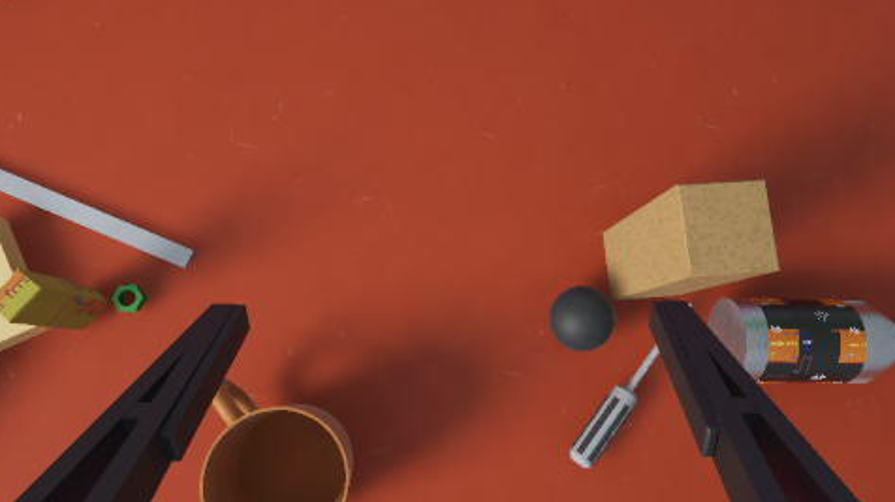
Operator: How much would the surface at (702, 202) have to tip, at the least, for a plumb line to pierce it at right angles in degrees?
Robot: 0
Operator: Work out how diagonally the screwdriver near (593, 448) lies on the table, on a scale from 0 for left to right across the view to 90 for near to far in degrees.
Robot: 52
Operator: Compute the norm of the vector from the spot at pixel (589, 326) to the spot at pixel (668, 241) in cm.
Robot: 8.3
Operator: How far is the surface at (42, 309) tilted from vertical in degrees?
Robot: 0
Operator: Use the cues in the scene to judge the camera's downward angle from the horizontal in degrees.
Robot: 80
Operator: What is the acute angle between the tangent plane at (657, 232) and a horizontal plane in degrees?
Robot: 90
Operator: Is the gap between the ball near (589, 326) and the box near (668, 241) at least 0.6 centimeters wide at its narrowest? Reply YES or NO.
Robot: YES.
